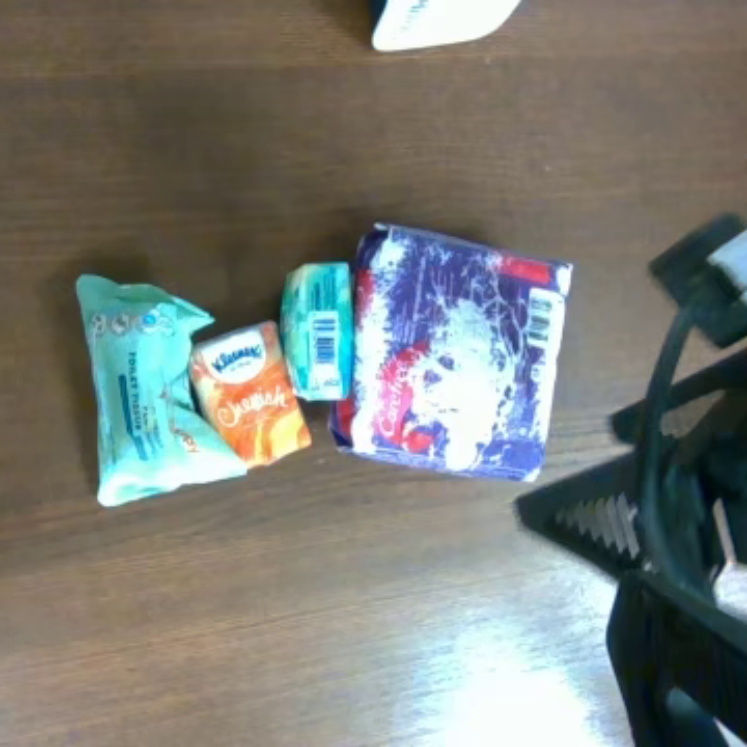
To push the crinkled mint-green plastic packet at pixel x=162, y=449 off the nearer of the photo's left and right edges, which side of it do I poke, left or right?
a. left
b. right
b
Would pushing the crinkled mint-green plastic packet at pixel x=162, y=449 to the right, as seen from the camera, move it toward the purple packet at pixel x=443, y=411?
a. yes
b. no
a
